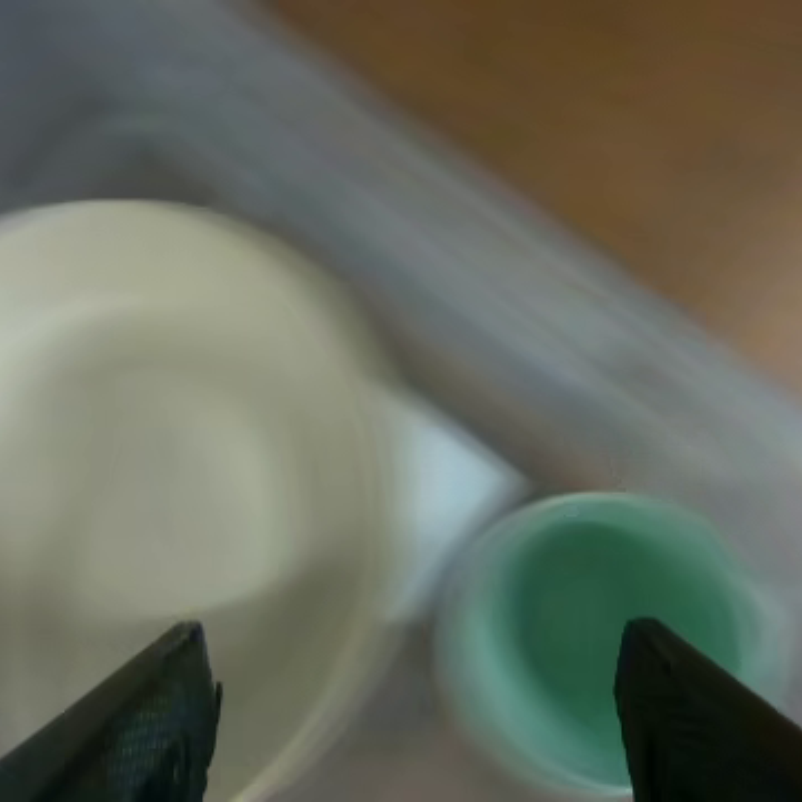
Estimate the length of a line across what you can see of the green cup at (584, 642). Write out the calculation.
Physical span ≈ 12.1 cm
Endpoints: (461, 722), (725, 552)
Span in pixels = √((725 − 461)² + (722 − 552)²) = 314 px
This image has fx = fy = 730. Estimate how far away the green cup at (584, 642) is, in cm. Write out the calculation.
Distance = focal length × physical span ÷ span in pixels = 730 × 12.1 ÷ 314 = 28.1 cm
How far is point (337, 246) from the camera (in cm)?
31.8
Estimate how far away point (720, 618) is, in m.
0.27
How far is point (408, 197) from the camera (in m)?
0.32
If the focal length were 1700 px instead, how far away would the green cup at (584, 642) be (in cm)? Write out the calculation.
Distance = focal length × physical span ÷ span in pixels = 1700 × 12.1 ÷ 314 = 65.5 cm
